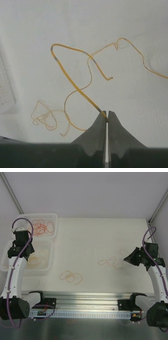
What's the camera depth reading for the surface at (72, 82)?

About 41.1 cm

i need the depth for the surface at (35, 4)

About 43.7 cm

At what distance from the camera does the surface at (46, 133) appear?

About 54.9 cm

Can you estimate how far the surface at (35, 4) is from the surface at (48, 75)?

About 16.6 cm

Tell me the distance from the viewpoint to the surface at (153, 109).

About 28.6 cm

how far away is the surface at (77, 30) from the camera in this shot

About 36.4 cm

